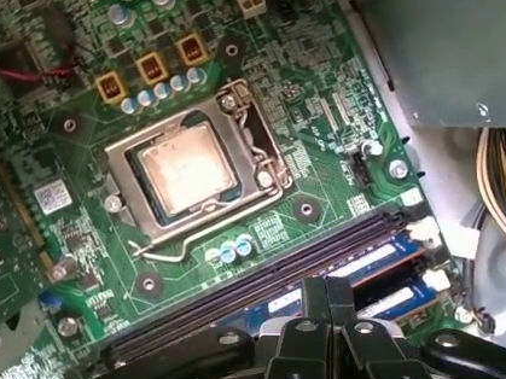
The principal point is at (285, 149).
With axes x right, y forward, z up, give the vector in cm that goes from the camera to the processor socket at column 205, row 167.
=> [-3.3, 19.8, -0.8]
